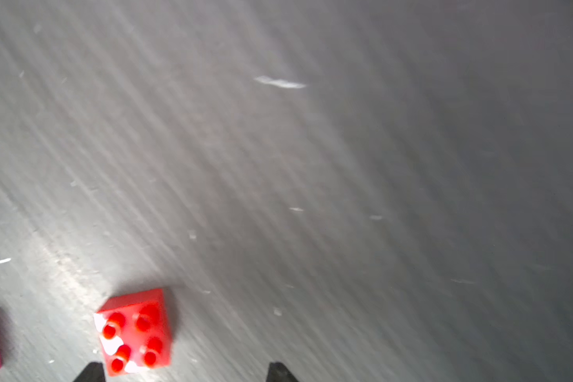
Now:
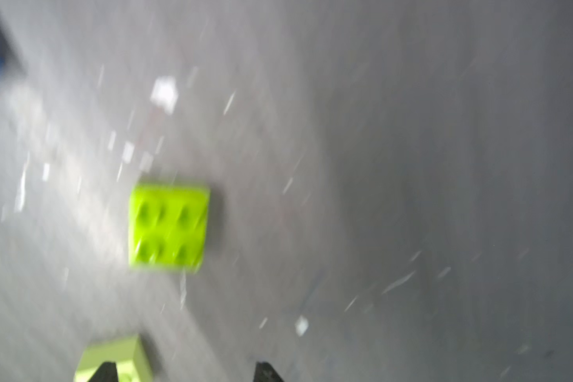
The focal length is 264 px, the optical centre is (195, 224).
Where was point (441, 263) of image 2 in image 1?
out of view
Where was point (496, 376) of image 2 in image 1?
out of view
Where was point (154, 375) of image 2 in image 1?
out of view
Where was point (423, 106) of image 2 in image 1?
out of view
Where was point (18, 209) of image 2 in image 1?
out of view
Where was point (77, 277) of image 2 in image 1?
out of view
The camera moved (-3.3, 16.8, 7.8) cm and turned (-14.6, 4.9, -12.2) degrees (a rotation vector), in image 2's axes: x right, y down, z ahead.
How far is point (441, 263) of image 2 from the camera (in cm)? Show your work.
Same point in image 1: out of view, so can't triangulate
Depth by eye ≈ 14.3 cm
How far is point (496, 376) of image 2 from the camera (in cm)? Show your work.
Same point in image 1: out of view, so can't triangulate
Depth by eye ≈ 17.0 cm
